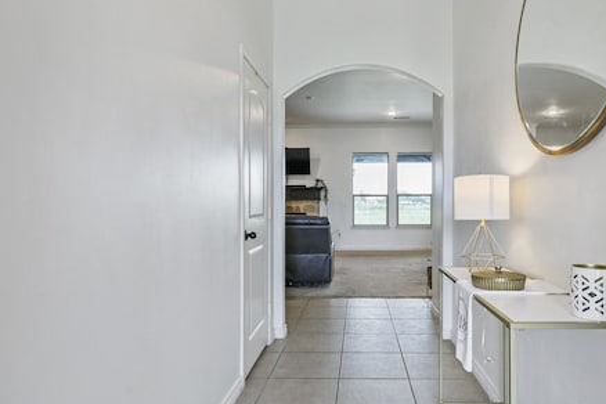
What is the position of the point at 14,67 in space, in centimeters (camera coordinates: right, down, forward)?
(-59, -28, 92)

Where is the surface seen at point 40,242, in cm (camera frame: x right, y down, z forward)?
(-58, 9, 98)

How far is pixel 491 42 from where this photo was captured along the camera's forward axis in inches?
90.0

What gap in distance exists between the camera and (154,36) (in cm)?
149

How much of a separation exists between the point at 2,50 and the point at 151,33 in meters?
0.65

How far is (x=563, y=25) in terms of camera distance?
143 centimetres

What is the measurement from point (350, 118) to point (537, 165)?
691 centimetres

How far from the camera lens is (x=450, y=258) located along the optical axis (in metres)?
3.24

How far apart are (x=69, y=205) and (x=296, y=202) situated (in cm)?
768

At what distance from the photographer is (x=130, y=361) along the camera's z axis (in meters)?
1.34

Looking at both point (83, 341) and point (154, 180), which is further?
point (154, 180)

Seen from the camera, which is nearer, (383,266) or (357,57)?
(357,57)

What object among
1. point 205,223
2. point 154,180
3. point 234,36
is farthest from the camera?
point 234,36

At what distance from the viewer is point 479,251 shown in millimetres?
2440

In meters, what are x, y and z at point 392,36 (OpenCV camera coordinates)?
(0.78, -1.42, 3.37)

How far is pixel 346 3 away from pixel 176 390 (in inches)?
124

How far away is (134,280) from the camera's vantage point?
4.48 ft

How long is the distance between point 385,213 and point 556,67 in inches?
300

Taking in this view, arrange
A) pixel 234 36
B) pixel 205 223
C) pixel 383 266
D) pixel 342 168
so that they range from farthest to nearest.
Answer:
pixel 342 168, pixel 383 266, pixel 234 36, pixel 205 223

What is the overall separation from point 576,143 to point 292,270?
4.41 m

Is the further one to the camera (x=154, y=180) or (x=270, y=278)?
(x=270, y=278)

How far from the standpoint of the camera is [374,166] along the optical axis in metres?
9.03

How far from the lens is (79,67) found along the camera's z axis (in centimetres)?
111
